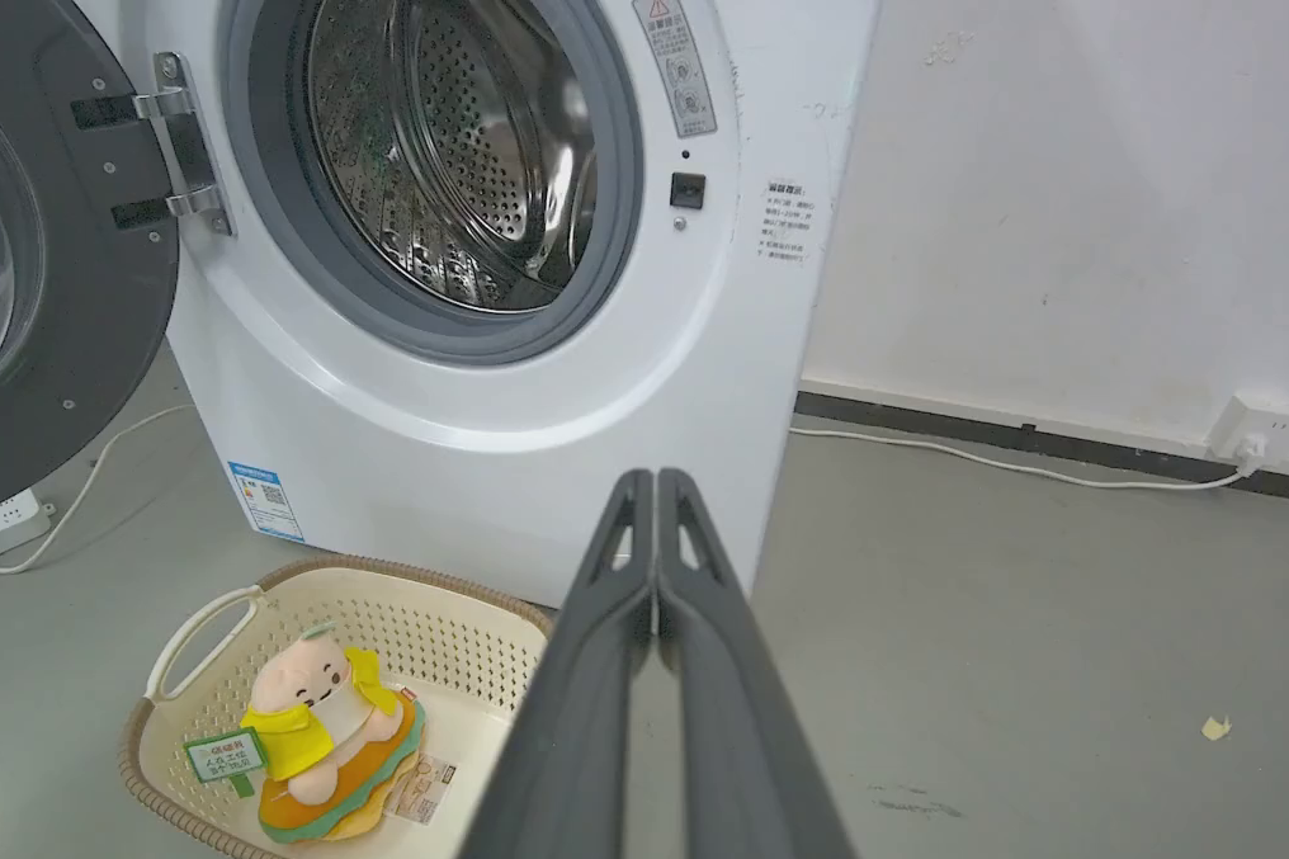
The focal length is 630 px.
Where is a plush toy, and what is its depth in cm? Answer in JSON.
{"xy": [335, 725], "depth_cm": 47.9}
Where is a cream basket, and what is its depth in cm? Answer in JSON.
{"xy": [454, 636], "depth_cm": 58.2}
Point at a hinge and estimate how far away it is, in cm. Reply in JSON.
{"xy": [166, 105], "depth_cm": 46.0}
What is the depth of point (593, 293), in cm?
47.4
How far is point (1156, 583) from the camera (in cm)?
78.6
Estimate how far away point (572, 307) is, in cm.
48.7
